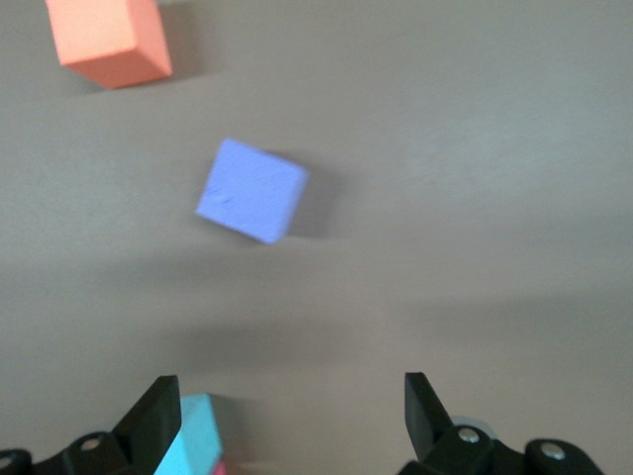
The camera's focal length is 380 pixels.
how far in front of the tool tip is the light blue block near x=194, y=452, along the approach
(Unit: cm) Return JSON.
=> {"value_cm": 13.3}
how much left or right till im lined up with the light blue block near x=194, y=452
(Unit: cm) Return JSON. Count right as positive.
=> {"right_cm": -9.0}
